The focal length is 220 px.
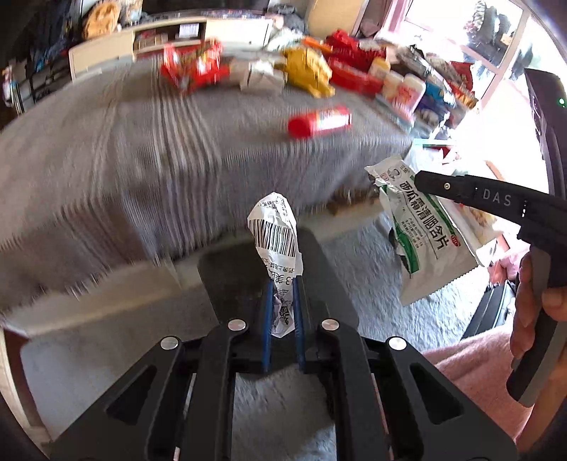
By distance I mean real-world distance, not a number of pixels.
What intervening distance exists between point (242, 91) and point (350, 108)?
19.2 centimetres

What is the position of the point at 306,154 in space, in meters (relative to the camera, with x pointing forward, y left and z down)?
(0.241, -0.026, -0.085)

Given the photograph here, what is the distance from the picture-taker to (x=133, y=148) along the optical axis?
6.95 inches

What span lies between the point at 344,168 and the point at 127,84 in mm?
429

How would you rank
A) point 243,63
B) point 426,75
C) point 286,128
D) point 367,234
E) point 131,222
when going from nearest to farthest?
point 131,222, point 286,128, point 243,63, point 426,75, point 367,234

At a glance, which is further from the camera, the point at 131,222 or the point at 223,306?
the point at 223,306

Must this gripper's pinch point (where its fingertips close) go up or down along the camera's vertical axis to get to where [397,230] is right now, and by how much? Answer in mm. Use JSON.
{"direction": "up", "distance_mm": 33}

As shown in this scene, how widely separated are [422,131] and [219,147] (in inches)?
21.70

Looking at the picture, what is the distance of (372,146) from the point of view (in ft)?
0.971

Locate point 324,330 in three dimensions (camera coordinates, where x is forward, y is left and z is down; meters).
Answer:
(0.074, -0.015, 0.038)

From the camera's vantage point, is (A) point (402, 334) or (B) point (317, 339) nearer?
(B) point (317, 339)

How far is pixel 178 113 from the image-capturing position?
8.77 inches

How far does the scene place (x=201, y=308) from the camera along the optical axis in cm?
46.2

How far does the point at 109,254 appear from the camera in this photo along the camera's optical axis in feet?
0.631

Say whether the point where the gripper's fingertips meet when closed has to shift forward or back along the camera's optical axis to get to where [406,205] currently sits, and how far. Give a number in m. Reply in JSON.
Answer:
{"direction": "forward", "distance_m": 0.034}

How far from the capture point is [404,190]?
0.554ft

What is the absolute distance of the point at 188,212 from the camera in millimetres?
220

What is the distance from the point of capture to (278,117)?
0.258 m

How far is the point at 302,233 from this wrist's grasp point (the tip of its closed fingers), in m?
0.234

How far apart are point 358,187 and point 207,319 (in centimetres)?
43.3

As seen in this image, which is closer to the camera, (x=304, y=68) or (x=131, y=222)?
(x=131, y=222)

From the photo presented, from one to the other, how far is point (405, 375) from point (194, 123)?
27.4 centimetres

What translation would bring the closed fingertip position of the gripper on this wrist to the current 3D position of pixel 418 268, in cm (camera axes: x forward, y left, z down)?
(2.0, -10.9, -0.2)

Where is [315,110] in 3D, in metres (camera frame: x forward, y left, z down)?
(0.297, -0.047, -0.180)

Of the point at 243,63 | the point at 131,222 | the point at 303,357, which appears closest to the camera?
the point at 303,357

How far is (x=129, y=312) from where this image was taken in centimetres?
39.9

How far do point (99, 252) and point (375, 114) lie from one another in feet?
1.631
